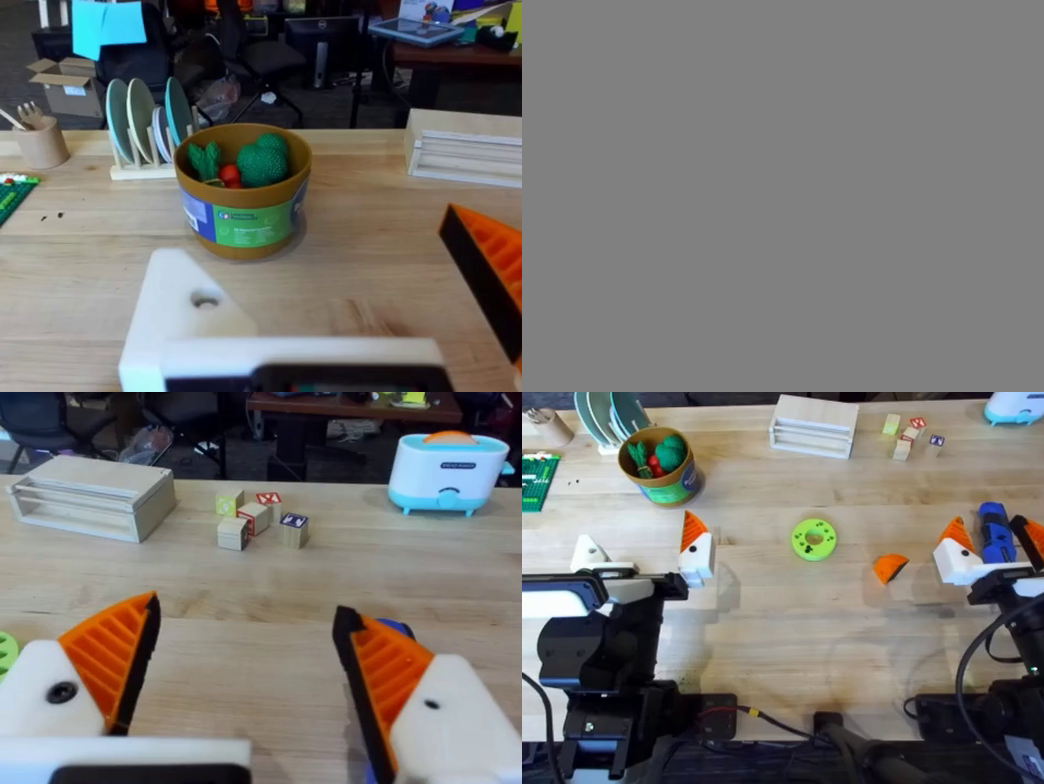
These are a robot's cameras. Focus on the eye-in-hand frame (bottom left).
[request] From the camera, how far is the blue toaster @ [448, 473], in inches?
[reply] 20 inches
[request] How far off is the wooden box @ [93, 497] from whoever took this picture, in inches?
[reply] 21 inches
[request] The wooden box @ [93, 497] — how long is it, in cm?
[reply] 21 centimeters
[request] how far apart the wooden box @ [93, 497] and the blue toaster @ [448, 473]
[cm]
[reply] 45 centimeters
